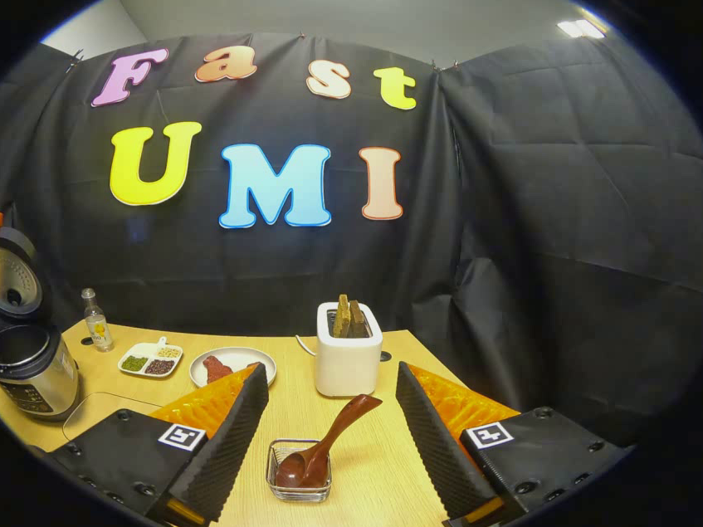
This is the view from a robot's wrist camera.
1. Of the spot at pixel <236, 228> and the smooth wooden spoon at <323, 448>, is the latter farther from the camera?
no
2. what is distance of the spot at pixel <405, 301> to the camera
The spot at pixel <405, 301> is at a depth of 1.064 meters.
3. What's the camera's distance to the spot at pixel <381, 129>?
The spot at pixel <381, 129> appears at a camera distance of 0.947 meters.
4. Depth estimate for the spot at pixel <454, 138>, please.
The spot at pixel <454, 138> has a depth from the camera of 0.998 meters.
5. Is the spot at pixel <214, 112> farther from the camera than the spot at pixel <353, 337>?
yes
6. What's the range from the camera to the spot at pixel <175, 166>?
As far as I can tell, the spot at pixel <175, 166> is 0.667 meters from the camera.
